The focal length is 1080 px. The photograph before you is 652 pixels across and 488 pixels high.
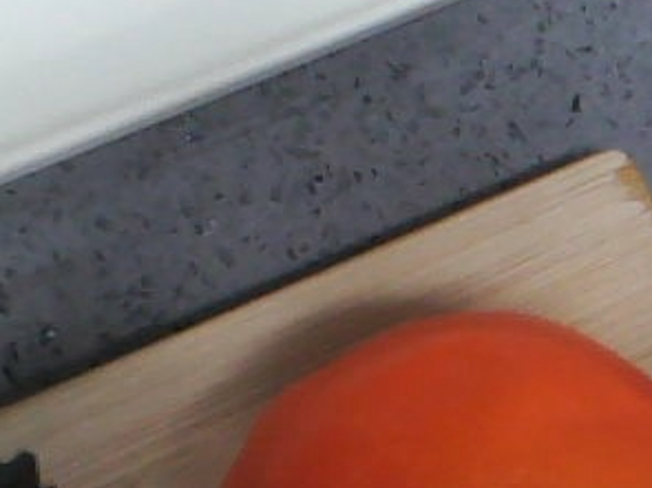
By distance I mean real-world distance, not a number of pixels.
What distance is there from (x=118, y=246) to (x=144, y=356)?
0.026 m

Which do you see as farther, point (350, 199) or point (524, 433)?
point (350, 199)

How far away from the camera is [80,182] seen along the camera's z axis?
189mm

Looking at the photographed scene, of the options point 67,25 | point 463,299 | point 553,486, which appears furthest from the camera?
point 67,25

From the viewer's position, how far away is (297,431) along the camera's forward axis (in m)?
0.129

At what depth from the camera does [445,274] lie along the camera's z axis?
0.174 meters

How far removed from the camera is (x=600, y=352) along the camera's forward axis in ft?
0.438

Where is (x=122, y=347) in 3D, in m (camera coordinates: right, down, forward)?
(-0.033, 0.017, 0.182)

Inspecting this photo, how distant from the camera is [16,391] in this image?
0.588ft

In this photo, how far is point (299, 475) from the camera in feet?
0.405

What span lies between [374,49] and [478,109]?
0.072 feet

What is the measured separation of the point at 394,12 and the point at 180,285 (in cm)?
5.9

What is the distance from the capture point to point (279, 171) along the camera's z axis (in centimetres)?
19.2

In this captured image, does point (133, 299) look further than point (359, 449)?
Yes

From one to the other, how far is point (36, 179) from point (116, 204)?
14mm

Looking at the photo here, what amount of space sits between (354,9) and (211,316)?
6.0 cm

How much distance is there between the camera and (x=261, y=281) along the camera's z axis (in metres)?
0.187

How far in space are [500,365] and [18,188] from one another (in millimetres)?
98

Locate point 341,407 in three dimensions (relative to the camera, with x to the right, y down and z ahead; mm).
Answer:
(2, 19, 127)

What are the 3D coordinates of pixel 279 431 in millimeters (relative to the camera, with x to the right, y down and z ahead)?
(-6, 23, 133)

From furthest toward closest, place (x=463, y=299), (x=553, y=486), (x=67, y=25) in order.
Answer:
(x=67, y=25)
(x=463, y=299)
(x=553, y=486)

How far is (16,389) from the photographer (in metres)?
0.179

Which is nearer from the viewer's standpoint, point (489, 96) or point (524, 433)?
point (524, 433)
